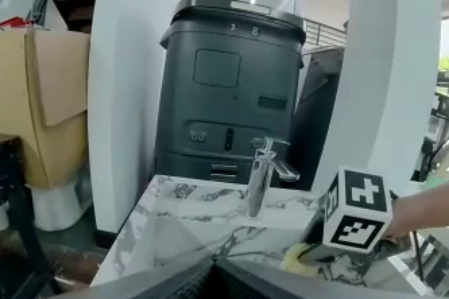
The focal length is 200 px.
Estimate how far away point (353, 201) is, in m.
0.201
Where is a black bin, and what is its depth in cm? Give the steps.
Position in the image: (227, 90)
Opposite edges: (162, 81), (296, 98)
Apparent span = √((296 - 162)² + (98 - 81)²) = 135 px
Real span ≈ 52.2 cm
Depth = focal length · real span / apparent span = 200 · 52.2 / 135 = 77.3 cm
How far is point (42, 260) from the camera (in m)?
0.559
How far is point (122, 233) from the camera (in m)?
0.262
